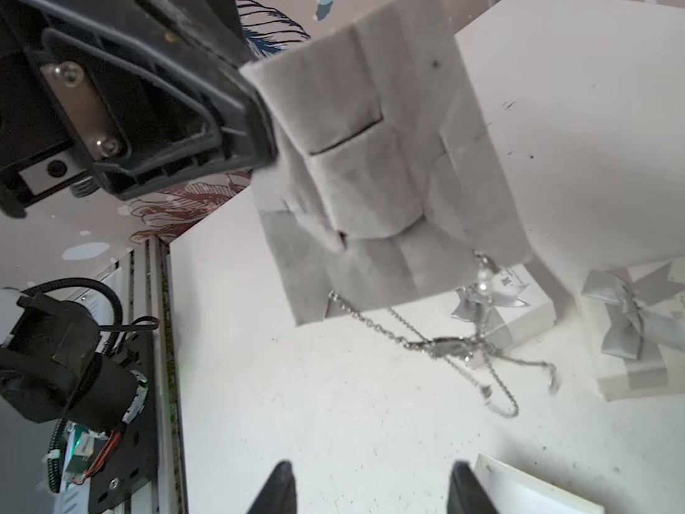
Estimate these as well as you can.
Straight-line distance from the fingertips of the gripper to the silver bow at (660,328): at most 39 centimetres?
yes
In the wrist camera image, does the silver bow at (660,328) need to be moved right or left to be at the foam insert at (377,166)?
left
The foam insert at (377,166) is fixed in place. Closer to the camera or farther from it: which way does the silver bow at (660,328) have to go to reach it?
closer
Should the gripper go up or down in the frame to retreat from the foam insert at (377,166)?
down
